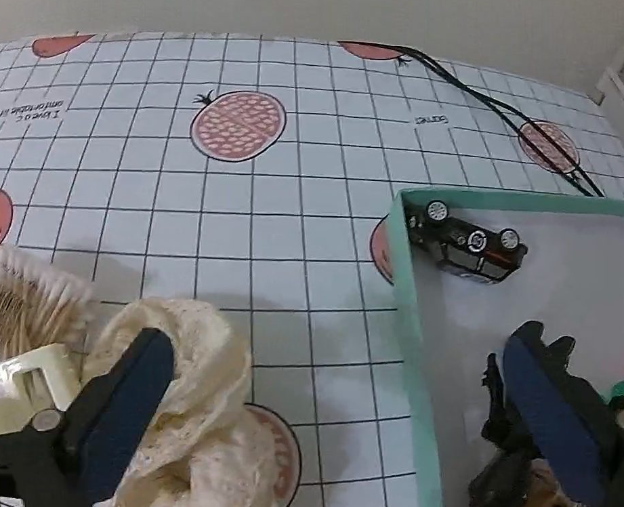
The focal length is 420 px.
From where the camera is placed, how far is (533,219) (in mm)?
245

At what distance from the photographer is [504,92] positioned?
33.6 centimetres

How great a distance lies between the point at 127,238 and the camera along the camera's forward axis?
0.218 m

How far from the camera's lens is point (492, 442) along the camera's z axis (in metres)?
0.168

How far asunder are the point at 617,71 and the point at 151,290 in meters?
0.580

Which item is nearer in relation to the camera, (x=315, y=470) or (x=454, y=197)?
(x=315, y=470)

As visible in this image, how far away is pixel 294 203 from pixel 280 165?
31 millimetres

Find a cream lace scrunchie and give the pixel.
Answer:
[196,429]

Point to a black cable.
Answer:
(493, 104)

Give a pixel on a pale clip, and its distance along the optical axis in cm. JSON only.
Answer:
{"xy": [29, 385], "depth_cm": 13.7}

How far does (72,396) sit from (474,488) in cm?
17.7

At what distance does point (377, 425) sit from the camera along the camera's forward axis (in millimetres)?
188

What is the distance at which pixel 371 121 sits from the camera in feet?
0.945

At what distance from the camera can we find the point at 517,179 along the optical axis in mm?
282

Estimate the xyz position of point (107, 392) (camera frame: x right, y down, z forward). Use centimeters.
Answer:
(-4.5, 3.1, 8.0)

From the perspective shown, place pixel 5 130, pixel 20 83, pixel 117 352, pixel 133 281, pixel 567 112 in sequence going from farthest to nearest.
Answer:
pixel 567 112
pixel 20 83
pixel 5 130
pixel 133 281
pixel 117 352

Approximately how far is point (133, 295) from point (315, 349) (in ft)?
0.321

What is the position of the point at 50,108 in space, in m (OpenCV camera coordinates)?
(-0.201, -0.104, 0.257)

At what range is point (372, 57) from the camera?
326 mm

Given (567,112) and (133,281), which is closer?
(133,281)
